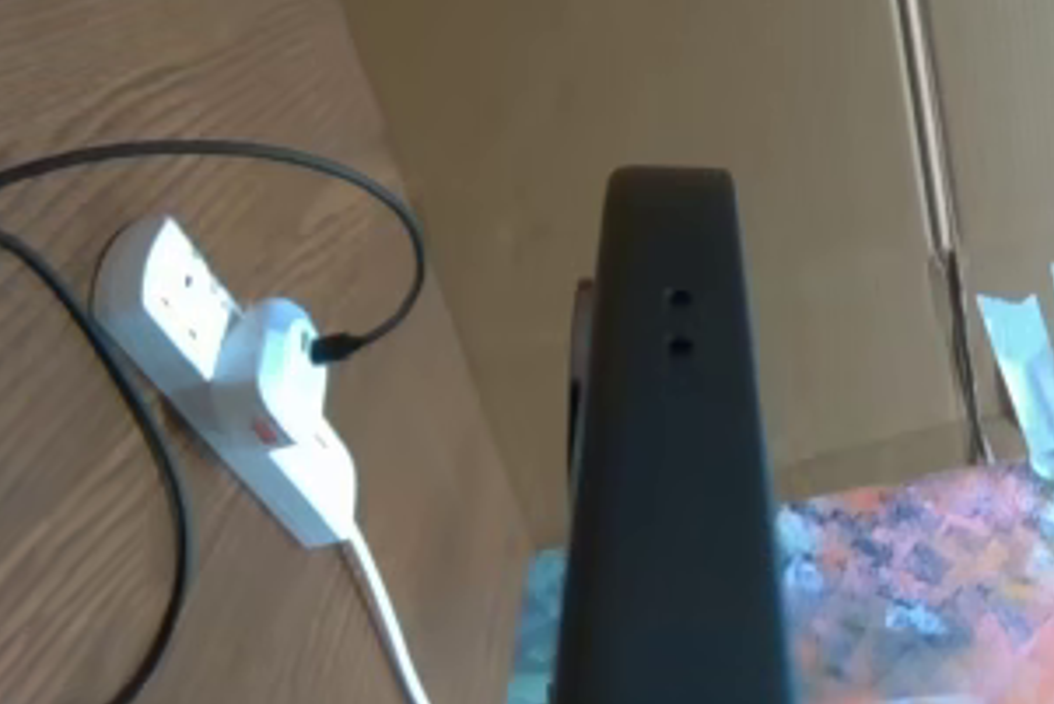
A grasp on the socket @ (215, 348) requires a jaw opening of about 2.9 inches.
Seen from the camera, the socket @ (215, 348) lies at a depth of 20.3 inches.
